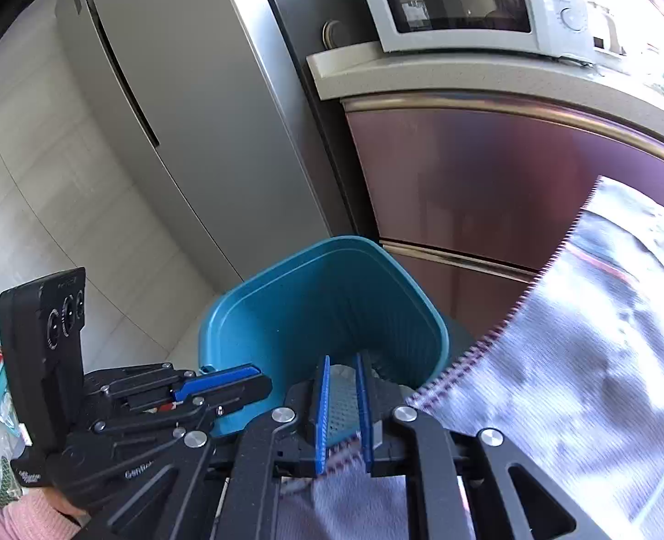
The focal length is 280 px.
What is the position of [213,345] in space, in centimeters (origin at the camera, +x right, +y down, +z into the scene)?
(-11.4, 7.1, 24.5)

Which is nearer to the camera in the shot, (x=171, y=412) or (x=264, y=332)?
(x=171, y=412)

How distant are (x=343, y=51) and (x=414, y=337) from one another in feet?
1.67

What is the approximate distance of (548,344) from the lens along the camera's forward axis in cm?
9.9

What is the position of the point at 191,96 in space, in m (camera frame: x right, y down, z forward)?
(-0.279, -0.351, 0.433)

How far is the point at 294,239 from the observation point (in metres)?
0.63

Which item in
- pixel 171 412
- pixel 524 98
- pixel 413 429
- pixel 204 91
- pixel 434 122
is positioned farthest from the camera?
pixel 204 91

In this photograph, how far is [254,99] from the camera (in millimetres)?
385

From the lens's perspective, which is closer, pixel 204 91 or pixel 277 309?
pixel 277 309

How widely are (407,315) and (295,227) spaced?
16.16 inches

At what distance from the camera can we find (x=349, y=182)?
553 mm

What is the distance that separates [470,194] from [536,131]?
165 millimetres

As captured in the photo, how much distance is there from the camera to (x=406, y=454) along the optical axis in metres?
0.06

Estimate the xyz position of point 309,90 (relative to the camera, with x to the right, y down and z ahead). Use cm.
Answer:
(-4.1, -31.2, 41.7)

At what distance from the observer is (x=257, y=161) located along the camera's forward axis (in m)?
0.50

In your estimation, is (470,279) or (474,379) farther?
(470,279)

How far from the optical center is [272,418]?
0.239ft

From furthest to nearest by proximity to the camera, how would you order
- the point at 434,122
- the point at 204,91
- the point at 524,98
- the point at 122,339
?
the point at 122,339
the point at 204,91
the point at 434,122
the point at 524,98

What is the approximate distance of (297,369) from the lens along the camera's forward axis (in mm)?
366

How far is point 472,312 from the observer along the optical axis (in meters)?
0.61

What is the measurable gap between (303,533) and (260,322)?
24.9 cm

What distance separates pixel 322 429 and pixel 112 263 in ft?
4.22

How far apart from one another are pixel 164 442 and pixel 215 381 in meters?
0.06
